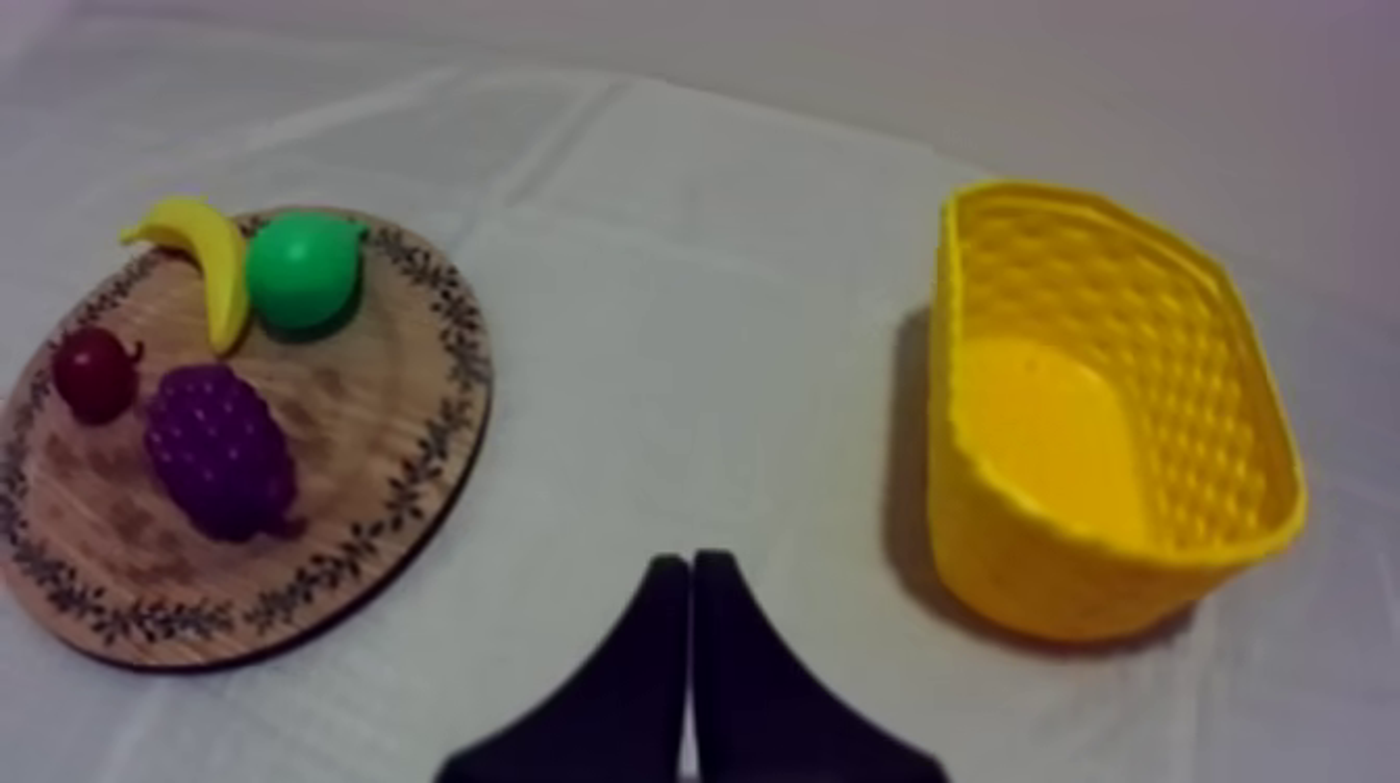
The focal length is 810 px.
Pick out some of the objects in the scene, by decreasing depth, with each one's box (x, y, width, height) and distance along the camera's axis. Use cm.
yellow plastic basket: [929, 183, 377, 458]; 41.1 cm
yellow toy banana: [121, 196, 129, 160]; 39.0 cm
green toy fruit: [246, 212, 121, 121]; 36.5 cm
round wooden plate: [0, 210, 492, 461]; 36.3 cm
red toy cherry: [52, 327, 92, 98]; 32.4 cm
purple toy grapes: [144, 364, 152, 177]; 29.2 cm

